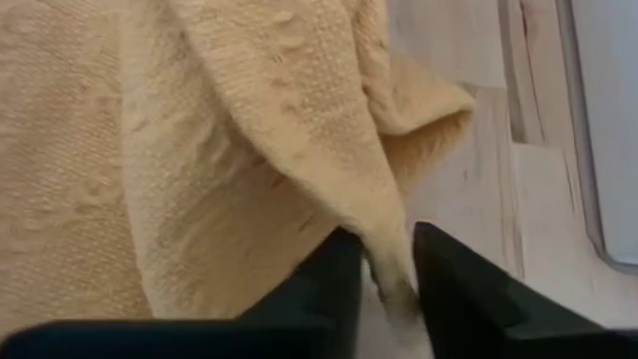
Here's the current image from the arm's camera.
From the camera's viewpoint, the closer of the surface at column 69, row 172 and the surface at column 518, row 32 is the surface at column 69, row 172.
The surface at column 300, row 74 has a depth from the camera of 9.7 centimetres.
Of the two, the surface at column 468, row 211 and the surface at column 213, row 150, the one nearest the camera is the surface at column 213, row 150.
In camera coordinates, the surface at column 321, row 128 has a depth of 9.7 centimetres.
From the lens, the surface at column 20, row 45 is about 16.0 centimetres away.
